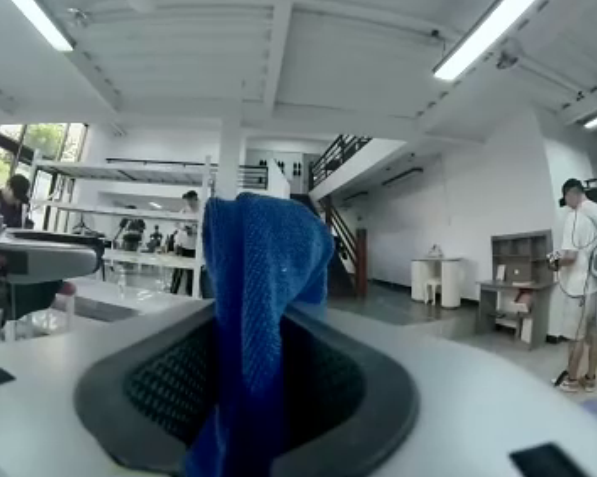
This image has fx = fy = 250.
Prompt: Verify: point (447,196) has smaller depth from the camera than point (467,317).
Response: No

Prompt: Verify: point (123,86) has smaller depth from the camera than point (439,14).
Response: No

Prompt: At what distance from the camera does point (417,110) appear? I need it in m. Number only.
Response: 2.90

Prompt: What depth would a depth sensor at the camera report for point (54,103)? I need it in m. Number only.
Response: 2.27

Prompt: What's the distance from my viewpoint to point (402,98)? I need it in m. Number only.
Response: 2.65

Prompt: How far apart, point to point, are point (447,196) and point (417,110)? I need it in m. Number only.
Response: 1.99

Prompt: Determine the distance from point (402,98) to point (123,86). I need it in m. Number only.
Response: 3.31

